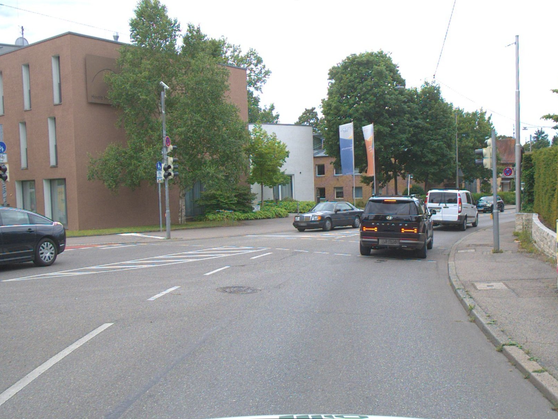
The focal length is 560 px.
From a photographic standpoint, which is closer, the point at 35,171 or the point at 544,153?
the point at 544,153

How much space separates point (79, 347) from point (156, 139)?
23318 millimetres

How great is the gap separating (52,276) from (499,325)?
9324 millimetres

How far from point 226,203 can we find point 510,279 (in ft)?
85.9

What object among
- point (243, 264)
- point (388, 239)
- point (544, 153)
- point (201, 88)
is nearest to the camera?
point (243, 264)

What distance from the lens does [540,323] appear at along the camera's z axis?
22.7ft

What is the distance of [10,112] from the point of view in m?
34.0

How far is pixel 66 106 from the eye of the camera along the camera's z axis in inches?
1196

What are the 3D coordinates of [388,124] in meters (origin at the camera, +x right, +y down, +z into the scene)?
(9.82, -7.25, 50.21)

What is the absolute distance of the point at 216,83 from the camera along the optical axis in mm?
29640

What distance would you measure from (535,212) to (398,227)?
394 inches

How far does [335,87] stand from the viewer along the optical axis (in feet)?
161

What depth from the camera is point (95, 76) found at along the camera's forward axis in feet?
101

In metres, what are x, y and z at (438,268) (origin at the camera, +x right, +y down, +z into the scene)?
(3.90, 1.37, 13.65)

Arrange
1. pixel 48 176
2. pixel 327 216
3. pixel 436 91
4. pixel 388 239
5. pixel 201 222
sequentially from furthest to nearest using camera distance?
pixel 436 91 > pixel 201 222 > pixel 48 176 > pixel 327 216 > pixel 388 239

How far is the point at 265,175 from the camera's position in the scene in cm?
3902

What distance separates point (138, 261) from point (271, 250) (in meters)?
4.06

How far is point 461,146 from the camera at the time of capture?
61880 millimetres

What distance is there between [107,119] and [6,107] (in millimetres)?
6641

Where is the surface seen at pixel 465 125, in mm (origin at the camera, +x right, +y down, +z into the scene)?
(20956, -9010, 62790)

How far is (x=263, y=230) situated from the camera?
28.2 meters

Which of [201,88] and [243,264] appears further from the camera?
[201,88]

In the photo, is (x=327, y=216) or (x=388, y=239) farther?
(x=327, y=216)
